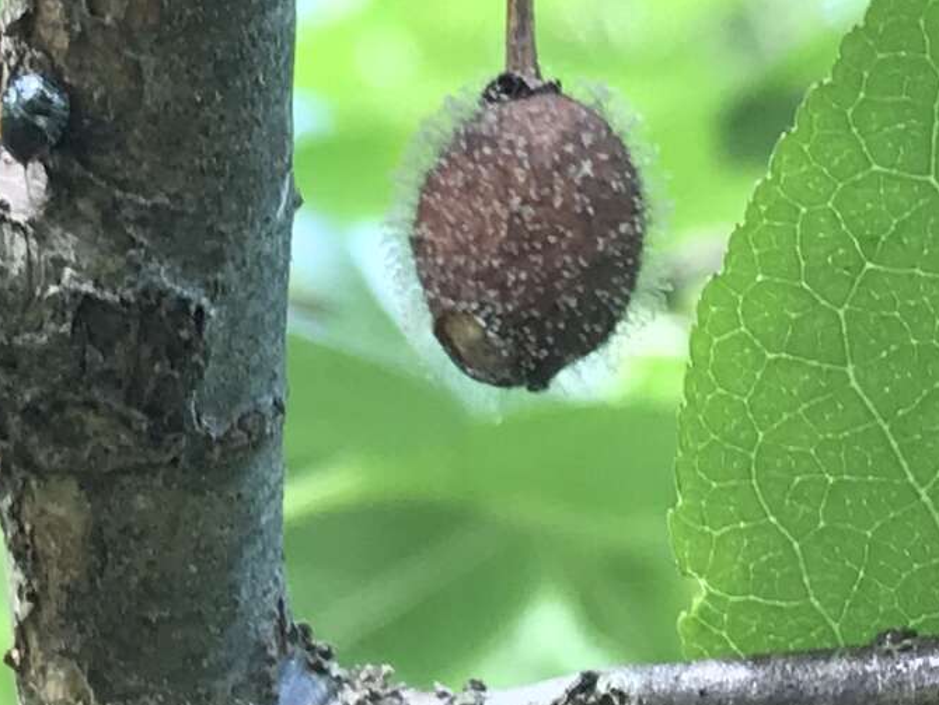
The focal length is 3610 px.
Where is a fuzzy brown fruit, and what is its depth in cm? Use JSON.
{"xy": [529, 236], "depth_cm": 17.9}
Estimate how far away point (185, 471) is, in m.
0.160
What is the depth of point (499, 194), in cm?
17.9
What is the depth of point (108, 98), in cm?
15.5
